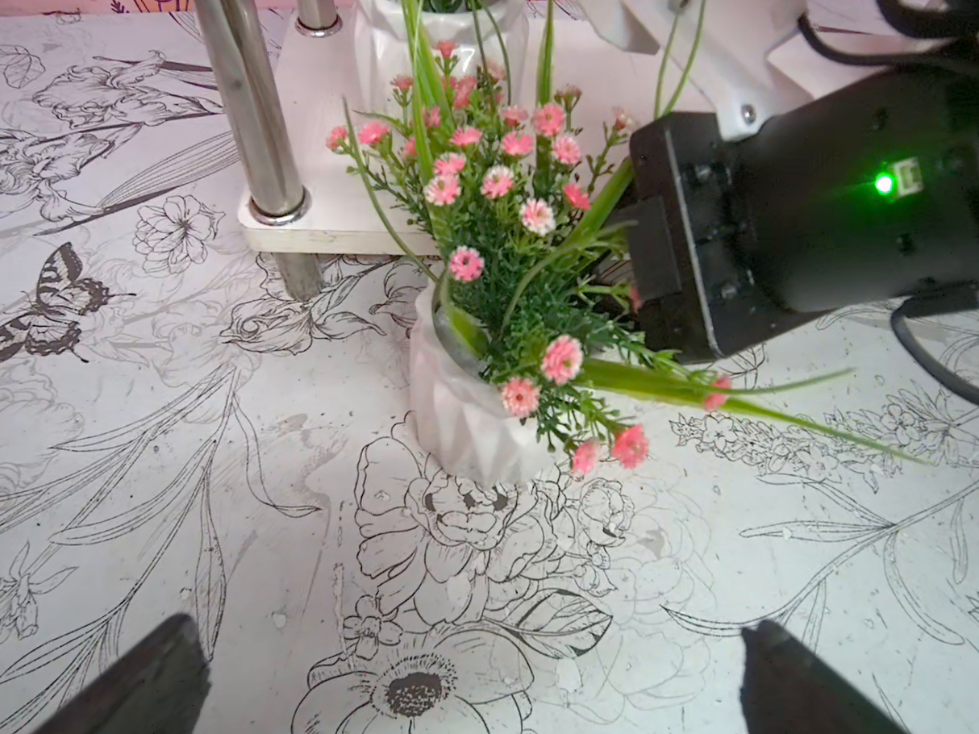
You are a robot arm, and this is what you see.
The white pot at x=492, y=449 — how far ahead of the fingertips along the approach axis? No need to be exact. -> 13 cm
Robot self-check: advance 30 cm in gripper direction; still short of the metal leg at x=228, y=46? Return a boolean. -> False
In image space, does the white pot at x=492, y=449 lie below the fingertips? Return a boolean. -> False
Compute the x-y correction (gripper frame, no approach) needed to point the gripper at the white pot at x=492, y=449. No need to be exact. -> Right 1 cm, down 6 cm
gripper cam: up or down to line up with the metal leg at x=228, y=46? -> Up
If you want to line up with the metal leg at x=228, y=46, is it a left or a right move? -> Left
